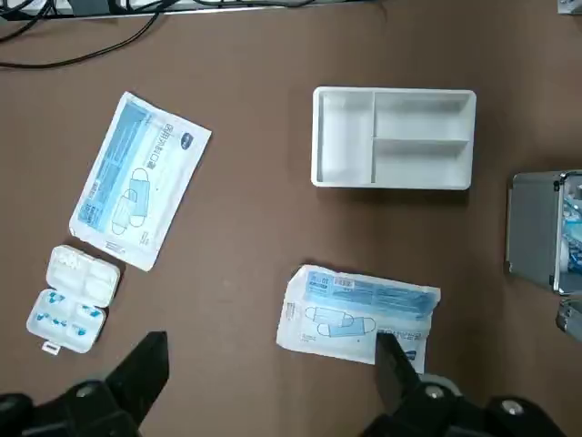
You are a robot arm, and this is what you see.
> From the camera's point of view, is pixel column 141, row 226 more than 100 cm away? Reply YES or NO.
NO
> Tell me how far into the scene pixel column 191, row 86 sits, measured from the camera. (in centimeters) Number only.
54.4
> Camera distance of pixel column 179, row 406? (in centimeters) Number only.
59.5
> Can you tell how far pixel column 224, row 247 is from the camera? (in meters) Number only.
0.568
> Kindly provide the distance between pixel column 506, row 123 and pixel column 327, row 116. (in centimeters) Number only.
27.7
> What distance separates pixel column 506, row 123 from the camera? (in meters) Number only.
0.542
